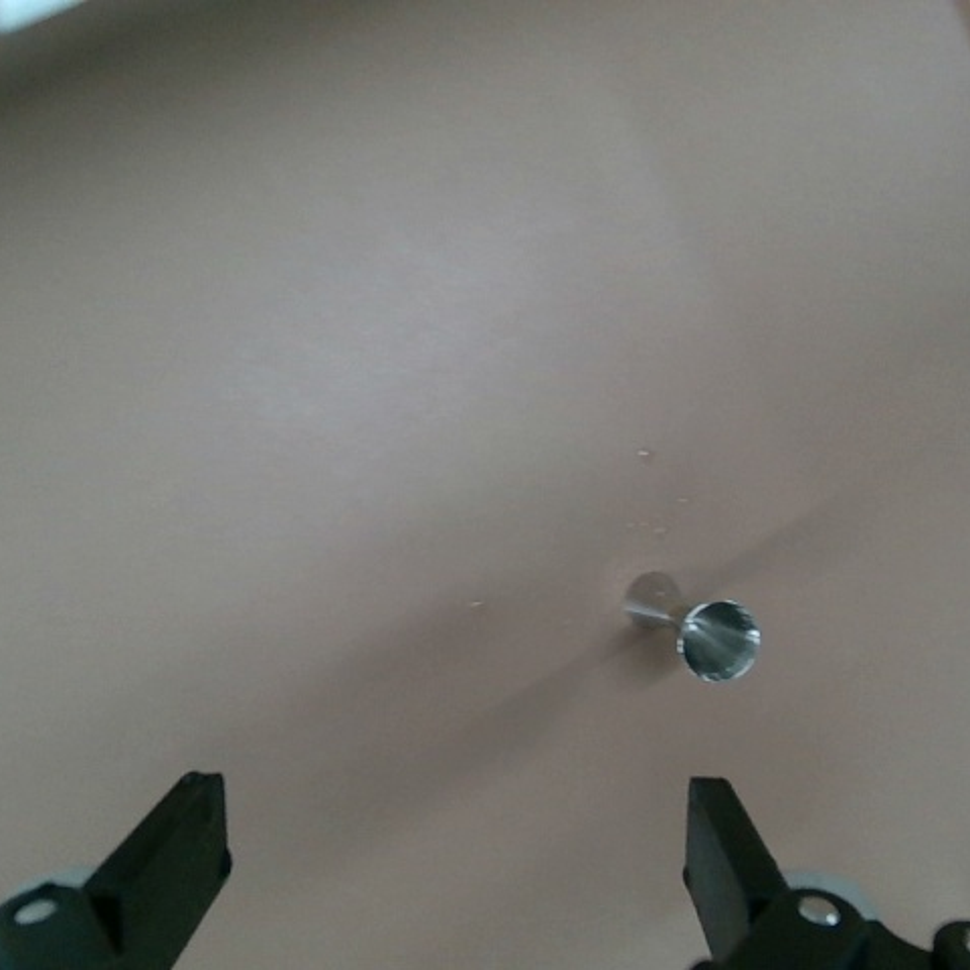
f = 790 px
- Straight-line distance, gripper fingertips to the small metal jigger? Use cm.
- Around 33.3 centimeters
